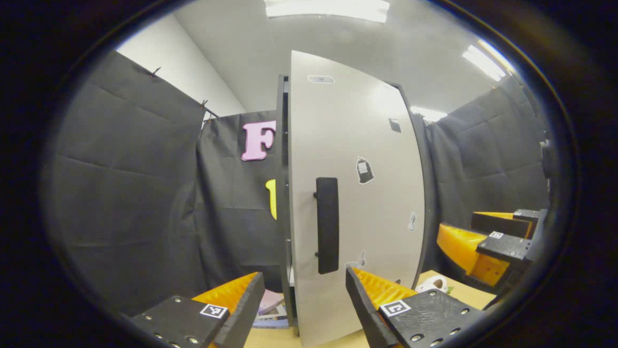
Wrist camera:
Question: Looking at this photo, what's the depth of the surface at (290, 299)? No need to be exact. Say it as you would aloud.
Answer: thirty-seven centimetres

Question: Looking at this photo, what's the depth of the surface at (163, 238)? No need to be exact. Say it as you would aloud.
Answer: sixty-three centimetres

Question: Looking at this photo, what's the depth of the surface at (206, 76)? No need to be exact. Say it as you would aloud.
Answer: one hundred sixty-seven centimetres

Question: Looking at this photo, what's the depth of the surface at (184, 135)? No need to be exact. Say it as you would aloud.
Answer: ninety-eight centimetres

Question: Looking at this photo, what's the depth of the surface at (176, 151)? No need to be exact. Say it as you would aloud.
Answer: eighty-eight centimetres

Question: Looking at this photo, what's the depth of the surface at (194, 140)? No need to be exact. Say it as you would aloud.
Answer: one hundred nine centimetres

